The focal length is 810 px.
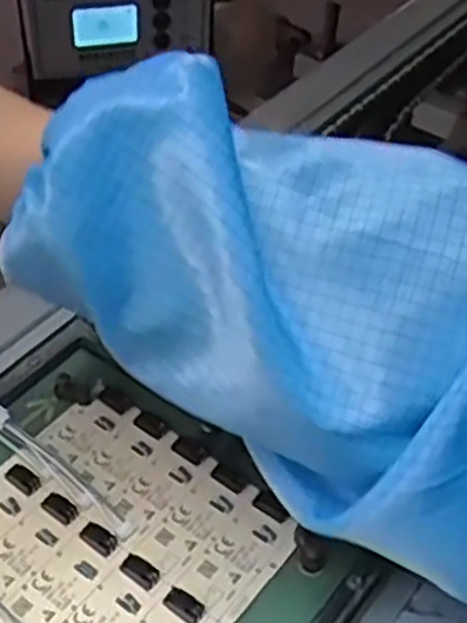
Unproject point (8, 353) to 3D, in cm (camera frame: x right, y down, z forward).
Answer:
(-11.4, 2.1, 40.0)

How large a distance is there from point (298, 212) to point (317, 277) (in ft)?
0.072

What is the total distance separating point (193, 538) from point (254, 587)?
34 millimetres

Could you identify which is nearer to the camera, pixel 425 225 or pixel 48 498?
pixel 425 225

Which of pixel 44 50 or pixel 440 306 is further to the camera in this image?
pixel 44 50

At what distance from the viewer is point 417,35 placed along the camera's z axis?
634 millimetres

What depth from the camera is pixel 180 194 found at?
0.261 m

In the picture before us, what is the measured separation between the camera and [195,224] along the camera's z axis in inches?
10.25

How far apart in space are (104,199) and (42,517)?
0.164 metres

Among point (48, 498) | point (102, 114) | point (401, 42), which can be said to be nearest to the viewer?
point (102, 114)

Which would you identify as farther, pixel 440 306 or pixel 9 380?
pixel 9 380

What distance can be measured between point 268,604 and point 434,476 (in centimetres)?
10.7

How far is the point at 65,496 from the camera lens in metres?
0.357

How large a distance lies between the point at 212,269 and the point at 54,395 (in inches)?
6.65

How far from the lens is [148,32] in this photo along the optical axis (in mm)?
646

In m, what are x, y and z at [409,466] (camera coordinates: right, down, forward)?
(0.056, 0.051, 0.269)

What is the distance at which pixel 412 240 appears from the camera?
0.271m

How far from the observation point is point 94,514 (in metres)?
0.353

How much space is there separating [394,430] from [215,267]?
79mm

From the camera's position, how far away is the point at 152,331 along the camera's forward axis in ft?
0.916

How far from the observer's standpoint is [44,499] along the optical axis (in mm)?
357

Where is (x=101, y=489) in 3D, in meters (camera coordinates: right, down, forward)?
(-0.061, 0.082, 0.366)

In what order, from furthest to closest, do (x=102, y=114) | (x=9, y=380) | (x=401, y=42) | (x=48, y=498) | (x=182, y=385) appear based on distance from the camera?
1. (x=401, y=42)
2. (x=9, y=380)
3. (x=48, y=498)
4. (x=182, y=385)
5. (x=102, y=114)
